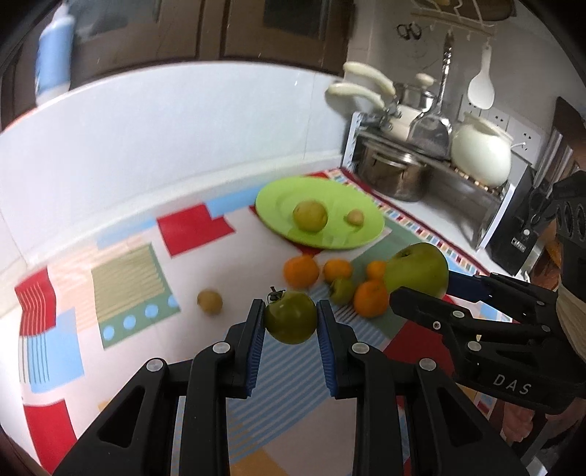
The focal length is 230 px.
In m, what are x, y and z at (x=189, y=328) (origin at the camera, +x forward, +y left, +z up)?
(0.205, 0.104, -0.083)

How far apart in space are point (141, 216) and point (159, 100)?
173 millimetres

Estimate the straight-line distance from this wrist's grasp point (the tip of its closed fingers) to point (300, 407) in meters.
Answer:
0.107

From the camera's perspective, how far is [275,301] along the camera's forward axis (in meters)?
0.110

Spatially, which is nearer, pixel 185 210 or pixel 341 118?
pixel 185 210

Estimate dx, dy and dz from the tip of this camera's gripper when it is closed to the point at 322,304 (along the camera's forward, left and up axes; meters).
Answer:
(-0.019, -0.016, 0.006)

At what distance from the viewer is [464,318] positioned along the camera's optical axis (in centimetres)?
8.5

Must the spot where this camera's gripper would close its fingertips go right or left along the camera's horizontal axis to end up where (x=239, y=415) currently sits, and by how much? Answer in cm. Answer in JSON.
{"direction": "left", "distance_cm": 4.3}

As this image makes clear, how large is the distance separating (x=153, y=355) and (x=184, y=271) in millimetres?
116

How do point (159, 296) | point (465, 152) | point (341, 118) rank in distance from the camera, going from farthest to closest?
point (341, 118)
point (465, 152)
point (159, 296)

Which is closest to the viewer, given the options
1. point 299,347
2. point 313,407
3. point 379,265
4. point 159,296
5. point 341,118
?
point 313,407

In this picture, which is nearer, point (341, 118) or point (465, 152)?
point (465, 152)

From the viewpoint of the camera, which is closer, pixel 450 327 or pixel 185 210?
pixel 450 327

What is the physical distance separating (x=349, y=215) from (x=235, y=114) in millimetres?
253

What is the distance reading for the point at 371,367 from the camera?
0.214 ft

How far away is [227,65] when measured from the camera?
0.245m

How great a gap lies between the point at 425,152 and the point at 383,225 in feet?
0.685

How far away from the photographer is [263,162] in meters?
0.411

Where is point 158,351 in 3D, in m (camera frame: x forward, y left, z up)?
(0.178, 0.131, -0.103)

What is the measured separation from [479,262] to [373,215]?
256mm

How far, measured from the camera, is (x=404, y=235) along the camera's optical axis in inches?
14.59

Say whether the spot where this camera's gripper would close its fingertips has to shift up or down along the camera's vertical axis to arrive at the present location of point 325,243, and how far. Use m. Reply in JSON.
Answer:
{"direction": "up", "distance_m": 0.041}

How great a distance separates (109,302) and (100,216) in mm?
136

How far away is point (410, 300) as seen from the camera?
11.9 centimetres

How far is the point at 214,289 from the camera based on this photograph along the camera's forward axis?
0.814ft

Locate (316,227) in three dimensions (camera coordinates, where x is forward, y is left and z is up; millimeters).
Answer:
(318, -38, 29)

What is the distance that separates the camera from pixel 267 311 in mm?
108
